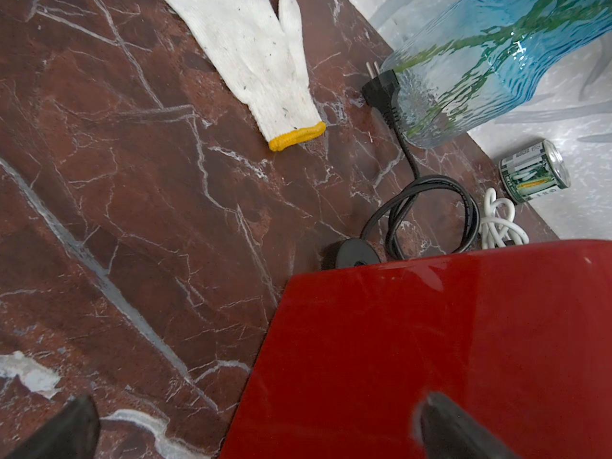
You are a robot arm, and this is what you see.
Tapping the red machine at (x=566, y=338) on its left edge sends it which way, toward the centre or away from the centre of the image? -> away from the centre
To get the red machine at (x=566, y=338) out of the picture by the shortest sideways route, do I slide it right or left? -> right
